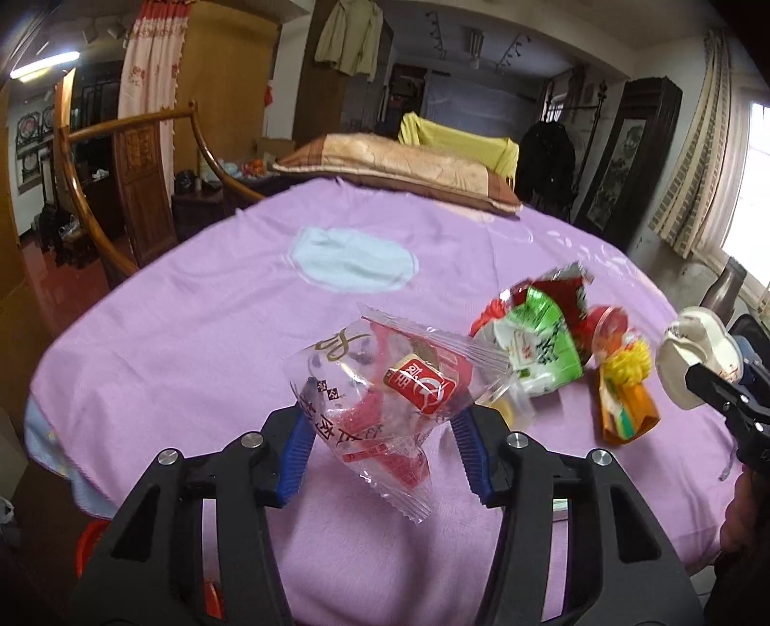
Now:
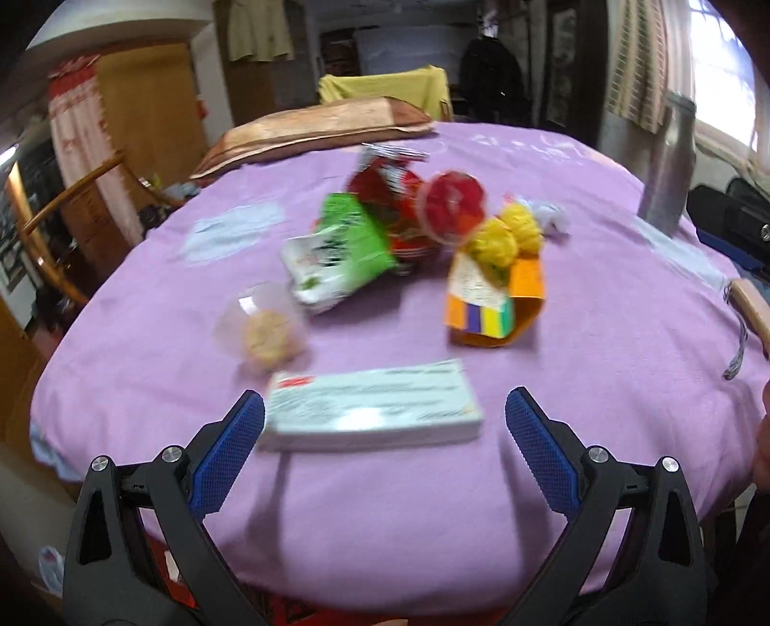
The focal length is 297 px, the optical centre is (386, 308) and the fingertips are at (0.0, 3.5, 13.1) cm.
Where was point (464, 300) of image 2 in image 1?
[606, 409]
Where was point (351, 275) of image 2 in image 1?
[556, 376]
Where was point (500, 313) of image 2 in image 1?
[621, 420]
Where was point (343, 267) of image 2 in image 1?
[550, 367]
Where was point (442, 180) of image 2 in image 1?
[612, 313]
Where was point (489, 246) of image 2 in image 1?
[625, 370]
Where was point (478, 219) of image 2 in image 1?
[617, 346]
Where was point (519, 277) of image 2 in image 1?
[641, 398]
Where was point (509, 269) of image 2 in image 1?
[631, 390]
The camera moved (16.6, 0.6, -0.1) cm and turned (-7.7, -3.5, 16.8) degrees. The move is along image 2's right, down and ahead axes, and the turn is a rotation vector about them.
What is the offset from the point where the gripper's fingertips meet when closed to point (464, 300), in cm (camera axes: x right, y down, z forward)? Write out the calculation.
Match in image 1: (606, 409)
Lens distortion: too large to triangulate
Depth ≈ 19.0 cm
Right of the camera = (x - centre x) × depth / focal length = (464 - 386) × 19.0 / 297 = 5.0 cm
Down from the camera = (y - centre y) × depth / focal length = (300 - 308) × 19.0 / 297 = -0.5 cm
Offset = (right, down, depth) - fingertips = (5.0, -0.5, 19.0) - (0.0, 3.5, 13.1) = (5.0, -4.0, 5.9) cm
Between the fingers? no
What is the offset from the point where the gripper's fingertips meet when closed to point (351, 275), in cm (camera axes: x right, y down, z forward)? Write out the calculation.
Match in image 1: (556, 376)
Lens distortion: too large to triangulate
Depth ≈ 18.4 cm
Right of the camera = (x - centre x) × depth / focal length = (351 - 386) × 18.4 / 297 = -2.2 cm
Down from the camera = (y - centre y) × depth / focal length = (275 - 308) × 18.4 / 297 = -2.0 cm
Offset = (right, down, depth) - fingertips = (-2.2, -2.0, 18.4) - (0.0, 3.5, 13.1) = (-2.2, -5.5, 5.3) cm
Between the fingers? no
